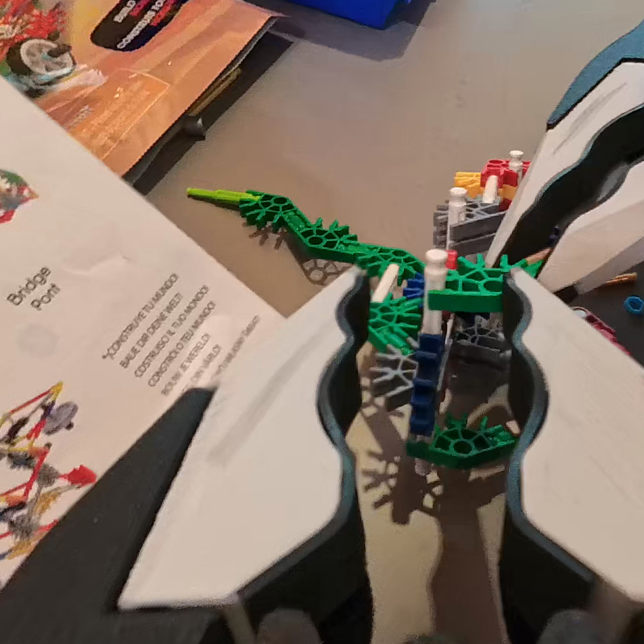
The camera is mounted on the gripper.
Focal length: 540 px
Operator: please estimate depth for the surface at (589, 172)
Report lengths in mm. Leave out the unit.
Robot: 166
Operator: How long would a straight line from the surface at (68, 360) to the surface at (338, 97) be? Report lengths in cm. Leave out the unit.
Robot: 24.7
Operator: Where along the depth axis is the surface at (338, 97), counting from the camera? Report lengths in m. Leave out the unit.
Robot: 0.324
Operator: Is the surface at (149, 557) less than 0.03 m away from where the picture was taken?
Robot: no
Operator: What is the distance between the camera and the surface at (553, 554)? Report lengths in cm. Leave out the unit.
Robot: 6.2
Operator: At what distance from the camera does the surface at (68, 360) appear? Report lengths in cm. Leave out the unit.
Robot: 12.8
